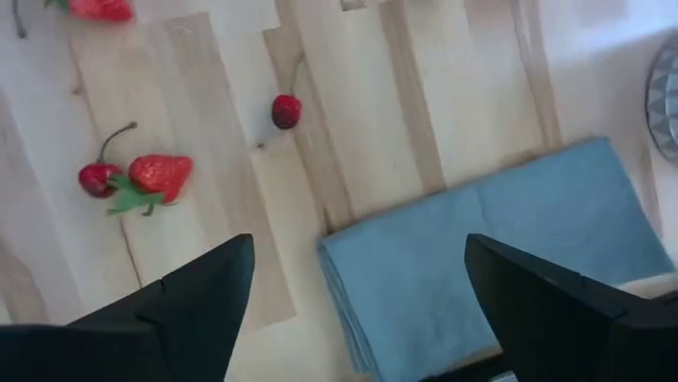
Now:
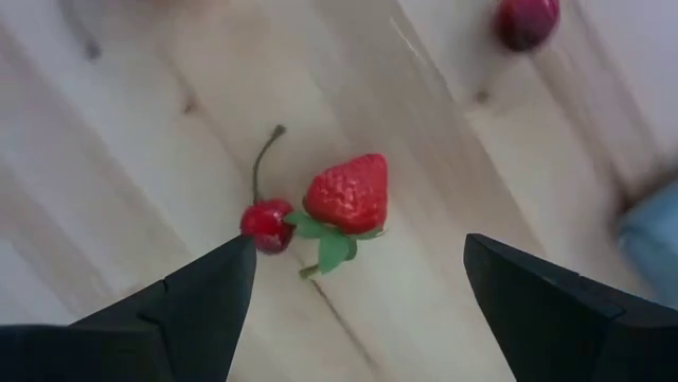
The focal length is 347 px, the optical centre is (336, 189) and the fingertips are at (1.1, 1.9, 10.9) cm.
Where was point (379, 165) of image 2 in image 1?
[183, 162]
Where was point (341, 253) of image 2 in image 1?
[134, 201]
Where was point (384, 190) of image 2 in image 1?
[180, 178]
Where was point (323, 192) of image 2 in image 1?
[138, 165]
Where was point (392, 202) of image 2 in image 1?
[189, 191]
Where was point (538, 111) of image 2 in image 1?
[290, 164]
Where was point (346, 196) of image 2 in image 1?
[149, 170]
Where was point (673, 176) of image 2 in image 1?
[356, 222]
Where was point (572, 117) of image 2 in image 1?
[308, 174]
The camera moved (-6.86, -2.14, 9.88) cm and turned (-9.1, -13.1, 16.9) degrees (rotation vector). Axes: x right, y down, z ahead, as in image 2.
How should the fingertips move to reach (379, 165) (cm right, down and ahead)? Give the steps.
In image 1: (183, 162)
Lens distortion: small
Corrected for the turn = (183, 162) rotated by (9.1, 13.1, -16.9) degrees = (259, 142)
Shift in x = 259 - 379 = -120 px
Pixels from centre = 259 - 336 = -77 px
Depth = (focal length * move right - pixels from centre * move ahead) / shift = (347 * (-6.86) - (-77) * 9.88) / (-120) = (-2380.42 - (-760.76)) / (-120) = -1619.66 / (-120) = 13.5 cm
Right of the camera = (x - centre x) * depth / focal length = (379 - 336) * 13.5 / 347 = 1.7 cm
Down from the camera = (y - centre y) * depth / focal length = (165 - 189) * 13.5 / 347 = -0.9 cm
Offset = (right, down, depth) - fingertips = (1.7, -0.9, 13.5) - (1.1, 1.9, 10.9) = (0.6, -2.8, 2.6) cm
Between the fingers? no
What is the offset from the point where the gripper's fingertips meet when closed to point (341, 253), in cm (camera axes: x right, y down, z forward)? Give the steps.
In image 1: (134, 201)
Lens distortion: small
Corrected for the turn = (134, 201) rotated by (9.1, 13.1, -16.9) degrees = (232, 189)
Shift in x = 232 - 341 = -109 px
Pixels from centre = 232 - 336 = -104 px
Depth = (focal length * move right - pixels from centre * move ahead) / shift = (347 * (-6.86) - (-104) * 9.88) / (-109) = (-2380.42 - (-1027.52)) / (-109) = -1352.9 / (-109) = 12.4 cm
Right of the camera = (x - centre x) * depth / focal length = (341 - 336) * 12.4 / 347 = 0.2 cm
Down from the camera = (y - centre y) * depth / focal length = (253 - 189) * 12.4 / 347 = 2.3 cm
Offset = (right, down, depth) - fingertips = (0.2, 2.3, 12.4) - (1.1, 1.9, 10.9) = (-0.9, 0.4, 1.5) cm
Between the fingers? maybe
